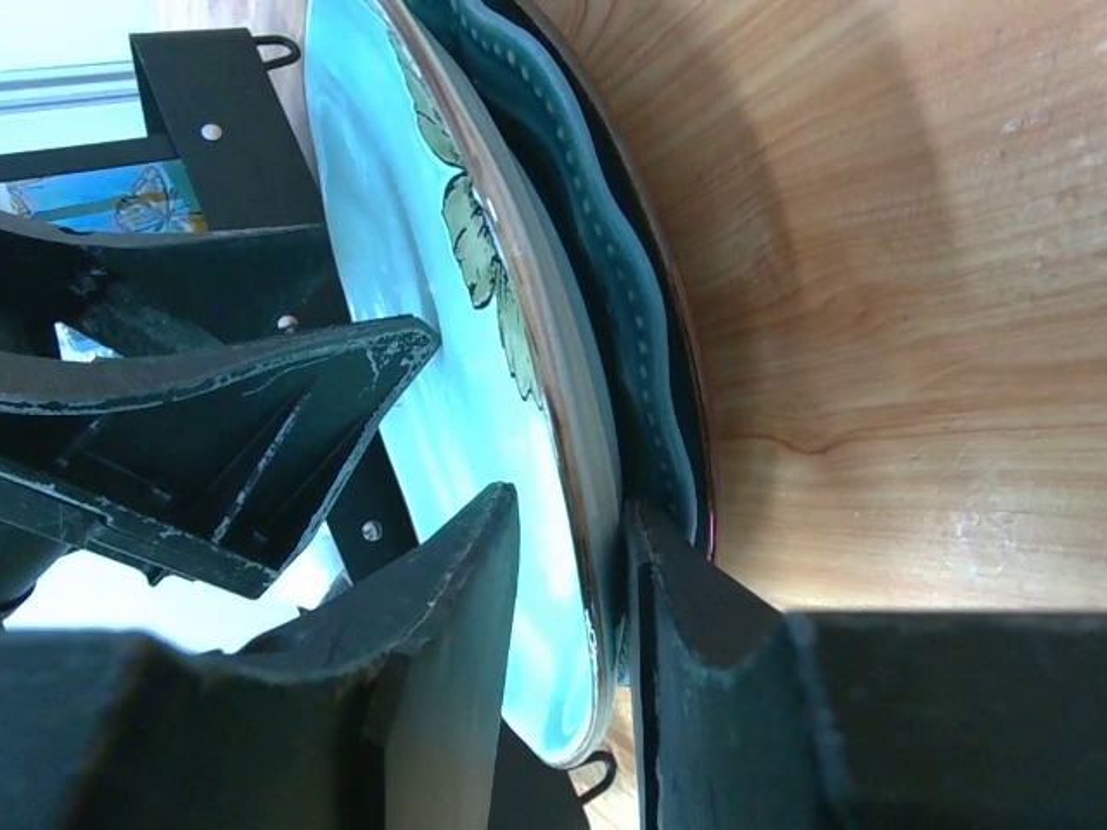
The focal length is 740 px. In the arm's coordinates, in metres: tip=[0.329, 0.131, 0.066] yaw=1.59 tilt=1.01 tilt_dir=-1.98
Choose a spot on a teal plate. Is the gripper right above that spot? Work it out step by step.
Teal plate: pixel (633, 329)
Going straight down, the gripper lands at: (750, 427)
Offset right in the image ≈ 0.002 m
Offset up in the image ≈ 0.034 m
Image right, in the arm's axes = (cos(yaw), sin(yaw)) = (cos(1.59), sin(1.59)) = (-0.019, 1.000)
Image up, in the arm's axes = (-sin(yaw), cos(yaw)) = (-1.000, -0.019)
Move = offset right × image right + offset up × image up = 0.002 × (-0.019, 1.000) + 0.034 × (-1.000, -0.019) = (-0.034, 0.001) m
Goal = tip + move = (0.329, 0.131) + (-0.034, 0.001) = (0.295, 0.132) m
Distance to move = √((-0.034)² + 0.001²) = 0.034 m
Lined up (within 0.02 m)? 0.034 ≥ 0.02, so no
